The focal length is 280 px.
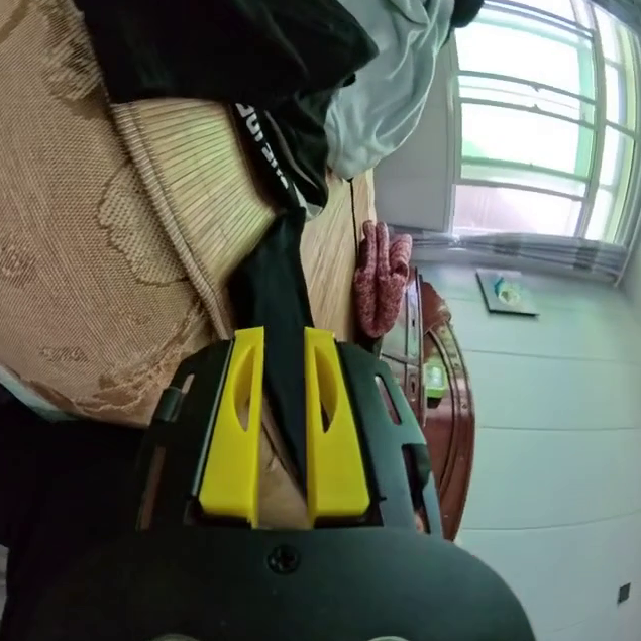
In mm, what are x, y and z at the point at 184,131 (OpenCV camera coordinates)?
(-81, -121, 144)

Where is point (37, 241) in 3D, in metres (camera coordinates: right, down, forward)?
(-0.129, -0.040, 0.088)

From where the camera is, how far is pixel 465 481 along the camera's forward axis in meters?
1.237

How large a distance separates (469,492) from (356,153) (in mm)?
1618

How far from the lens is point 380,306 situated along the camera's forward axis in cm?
102.1

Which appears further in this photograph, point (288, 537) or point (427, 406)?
point (427, 406)

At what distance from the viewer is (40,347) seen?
0.120 meters

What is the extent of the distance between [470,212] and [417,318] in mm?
1322

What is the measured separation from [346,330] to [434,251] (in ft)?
7.010

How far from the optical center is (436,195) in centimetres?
232.7

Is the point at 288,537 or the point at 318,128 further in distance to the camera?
the point at 318,128

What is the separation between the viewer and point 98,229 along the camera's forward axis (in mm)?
109

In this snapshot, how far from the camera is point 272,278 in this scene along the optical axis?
24.8 centimetres

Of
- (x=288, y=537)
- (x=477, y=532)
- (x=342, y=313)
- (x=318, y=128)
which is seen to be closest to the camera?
(x=288, y=537)

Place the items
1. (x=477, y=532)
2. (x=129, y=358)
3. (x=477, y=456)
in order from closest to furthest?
(x=129, y=358) < (x=477, y=532) < (x=477, y=456)

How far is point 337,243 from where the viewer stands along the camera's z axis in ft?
2.218

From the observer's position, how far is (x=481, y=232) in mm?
2465

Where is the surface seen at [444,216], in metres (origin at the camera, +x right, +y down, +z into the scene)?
(1.158, -0.955, 2.444)

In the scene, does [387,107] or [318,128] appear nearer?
[318,128]

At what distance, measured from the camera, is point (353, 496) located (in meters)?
0.062

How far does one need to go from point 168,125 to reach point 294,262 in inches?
7.76

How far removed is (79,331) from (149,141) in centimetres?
11.3

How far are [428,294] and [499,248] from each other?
3.053 ft
